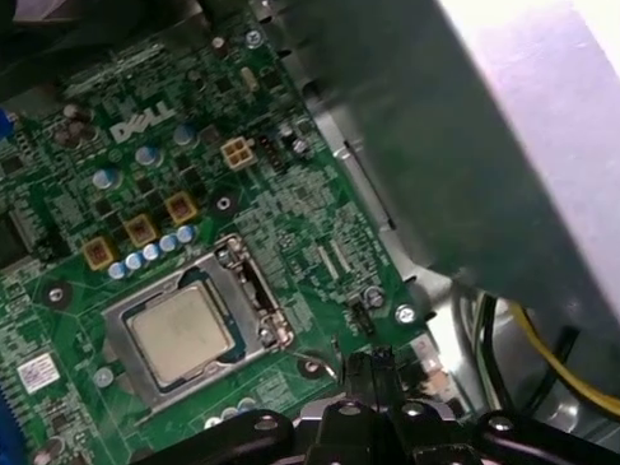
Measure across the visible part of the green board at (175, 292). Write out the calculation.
Actual size ≈ 15.0 cm
Edges: (66, 82), (236, 407)
Apparent size = √((236 − 66)² + (407 − 82)²) = 367 px
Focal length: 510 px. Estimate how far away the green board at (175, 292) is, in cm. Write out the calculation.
Distance = focal length × actual size / apparent size = 510 × 15.0 / 367 = 20.8 cm
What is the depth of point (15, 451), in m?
0.185
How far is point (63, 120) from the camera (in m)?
0.206
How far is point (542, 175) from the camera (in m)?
0.073
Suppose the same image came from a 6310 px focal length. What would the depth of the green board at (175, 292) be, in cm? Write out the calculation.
Distance = focal length × actual size / apparent size = 6310 × 15.0 / 367 = 257.9 cm
